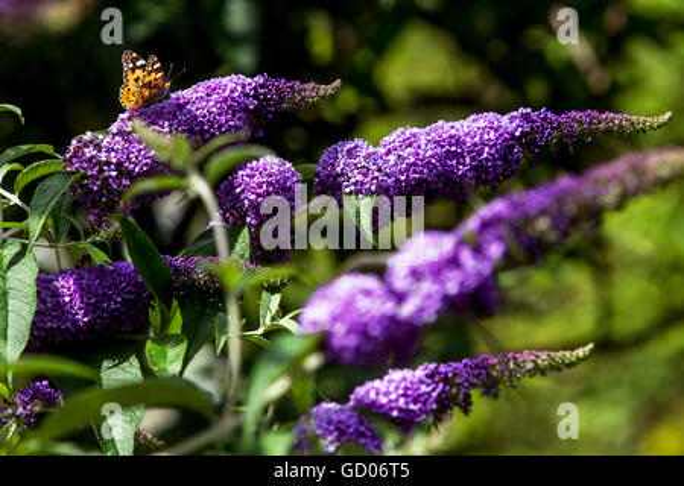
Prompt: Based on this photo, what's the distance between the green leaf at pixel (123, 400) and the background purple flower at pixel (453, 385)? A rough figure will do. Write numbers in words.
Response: one hundred forty-six millimetres

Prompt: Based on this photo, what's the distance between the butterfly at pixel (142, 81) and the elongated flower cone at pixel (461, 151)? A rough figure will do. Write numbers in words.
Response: two hundred two millimetres

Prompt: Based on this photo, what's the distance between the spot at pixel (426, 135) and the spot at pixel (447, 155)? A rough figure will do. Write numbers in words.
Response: fifteen millimetres

